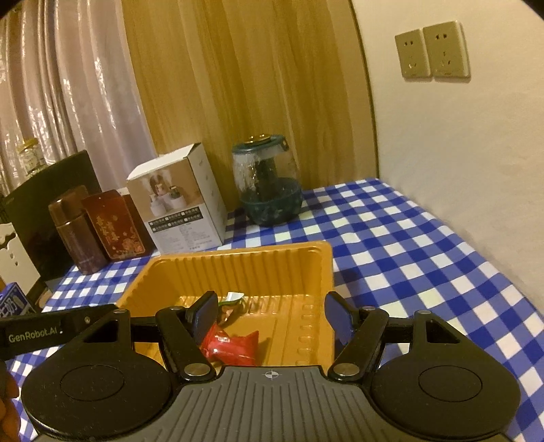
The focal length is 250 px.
The point at x=296, y=118 has a depth from the camera of 51.4 cm.
The point at x=300, y=286 has a depth from the camera of 32.2 cm.
The point at x=447, y=281 has a depth from the camera of 27.6 cm.
The point at x=181, y=130 has a depth from the camera of 49.4 cm.
